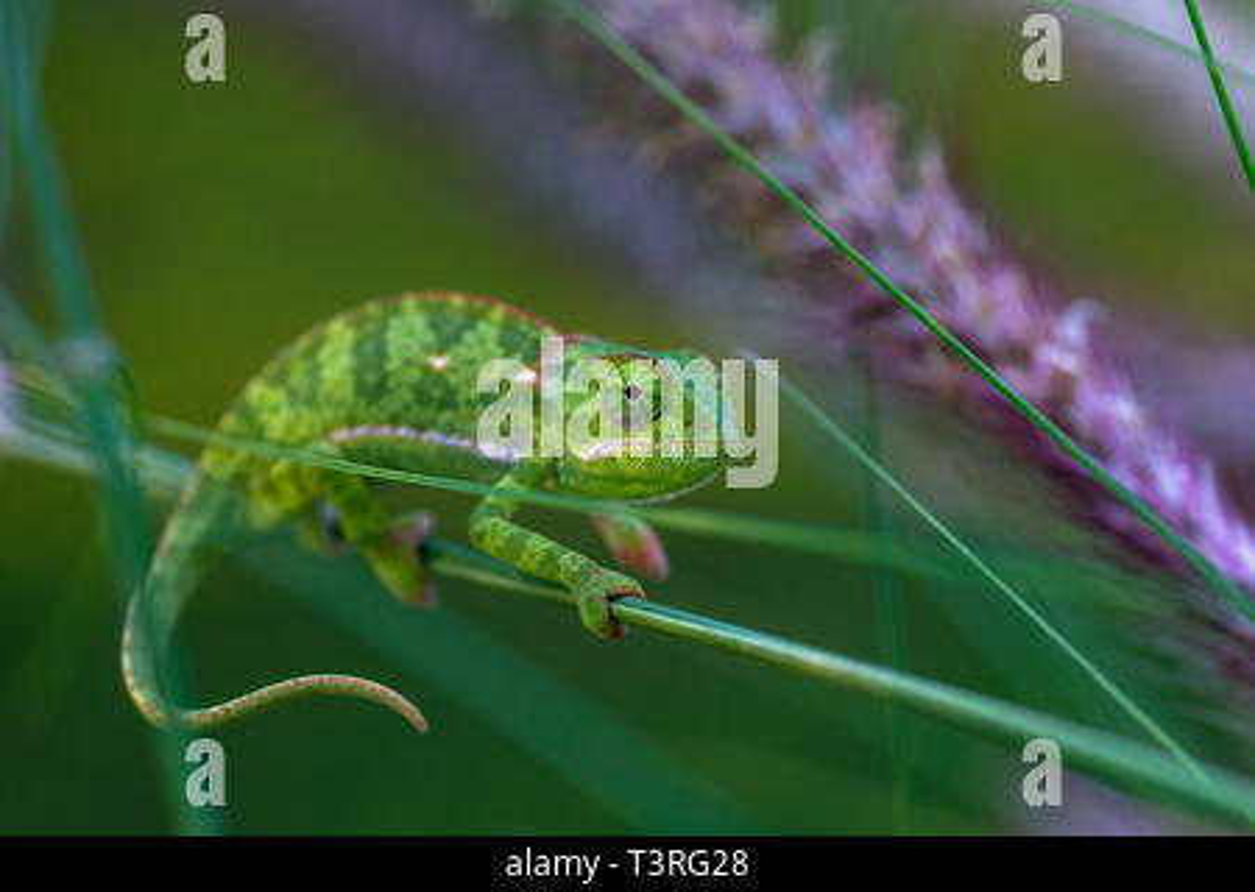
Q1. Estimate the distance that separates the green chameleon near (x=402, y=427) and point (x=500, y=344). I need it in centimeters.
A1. 2.6 cm

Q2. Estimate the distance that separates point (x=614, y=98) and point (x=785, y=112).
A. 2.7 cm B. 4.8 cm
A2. B

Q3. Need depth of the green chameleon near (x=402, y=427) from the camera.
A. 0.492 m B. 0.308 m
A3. B

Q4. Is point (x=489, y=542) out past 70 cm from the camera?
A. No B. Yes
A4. A

